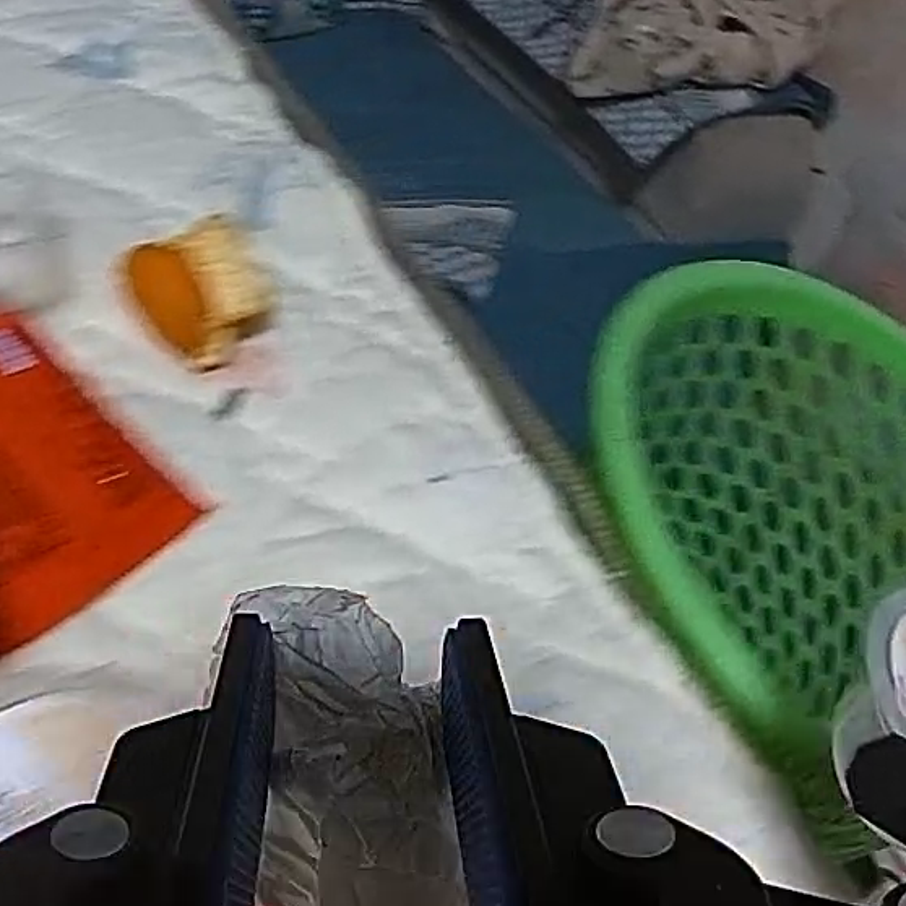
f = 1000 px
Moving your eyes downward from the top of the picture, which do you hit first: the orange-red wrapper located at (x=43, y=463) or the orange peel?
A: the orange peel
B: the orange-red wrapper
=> A
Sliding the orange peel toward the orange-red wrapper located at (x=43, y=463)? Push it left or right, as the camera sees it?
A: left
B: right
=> A
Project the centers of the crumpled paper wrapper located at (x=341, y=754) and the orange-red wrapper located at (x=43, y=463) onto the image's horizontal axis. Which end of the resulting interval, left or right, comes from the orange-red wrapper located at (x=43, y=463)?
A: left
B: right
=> A
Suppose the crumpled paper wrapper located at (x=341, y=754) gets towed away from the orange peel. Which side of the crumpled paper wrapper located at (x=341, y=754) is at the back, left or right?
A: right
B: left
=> B
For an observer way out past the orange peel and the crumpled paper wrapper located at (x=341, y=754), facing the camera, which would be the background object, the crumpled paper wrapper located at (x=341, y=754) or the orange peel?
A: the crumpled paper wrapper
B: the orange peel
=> A
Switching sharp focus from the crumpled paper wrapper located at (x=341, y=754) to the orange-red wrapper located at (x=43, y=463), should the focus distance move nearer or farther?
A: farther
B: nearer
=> A
